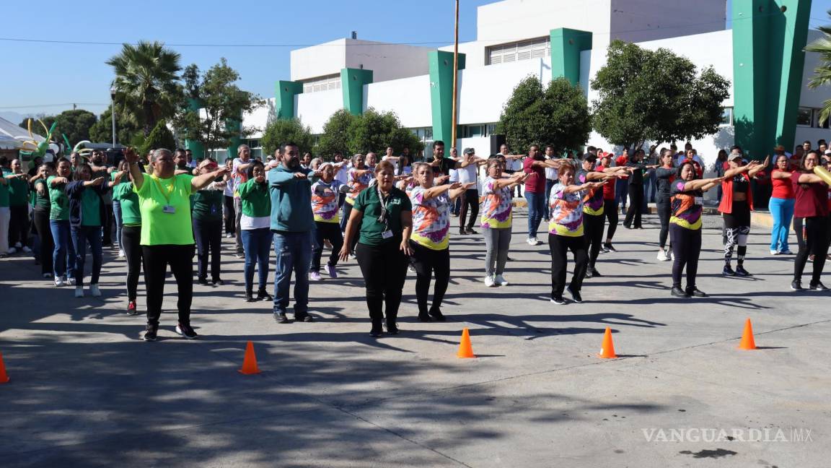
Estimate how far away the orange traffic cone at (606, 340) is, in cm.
678.9
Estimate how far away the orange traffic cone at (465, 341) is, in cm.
675.8
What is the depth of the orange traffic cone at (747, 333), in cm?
715.6
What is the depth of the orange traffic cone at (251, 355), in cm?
616.0
